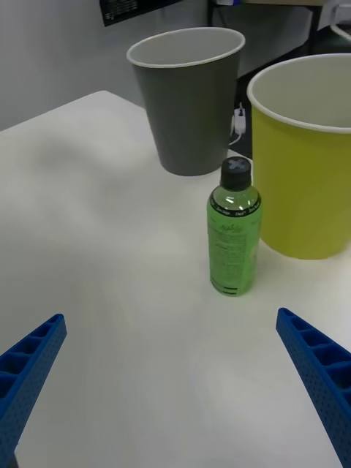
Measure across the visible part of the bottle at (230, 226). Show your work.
True span ≈ 5.8 cm
Edge pixels: (208, 226), (259, 226)
Span in pixels = 259 − 208 = 51 px
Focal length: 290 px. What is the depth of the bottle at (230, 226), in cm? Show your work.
Depth = focal length × true span / span in pixels = 290 × 5.8 / 51 = 33.0 cm
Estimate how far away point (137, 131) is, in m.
0.788
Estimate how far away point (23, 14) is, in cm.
142.8
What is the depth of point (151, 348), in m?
0.378
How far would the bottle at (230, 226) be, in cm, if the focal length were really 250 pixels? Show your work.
Depth = focal length × true span / span in pixels = 250 × 5.8 / 51 = 28.4 cm
